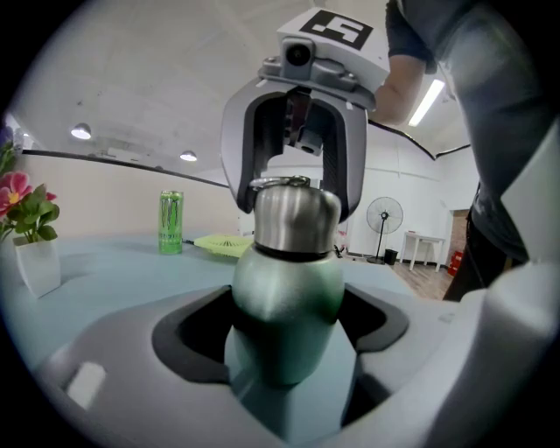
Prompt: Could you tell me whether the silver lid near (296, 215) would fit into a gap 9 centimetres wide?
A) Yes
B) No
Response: A)

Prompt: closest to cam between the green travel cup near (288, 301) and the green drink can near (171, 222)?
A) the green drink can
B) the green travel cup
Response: B)

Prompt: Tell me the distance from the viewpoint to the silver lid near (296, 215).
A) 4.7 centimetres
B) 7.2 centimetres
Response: B)

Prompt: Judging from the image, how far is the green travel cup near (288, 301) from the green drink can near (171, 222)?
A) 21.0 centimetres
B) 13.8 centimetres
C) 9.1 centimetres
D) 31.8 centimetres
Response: D)

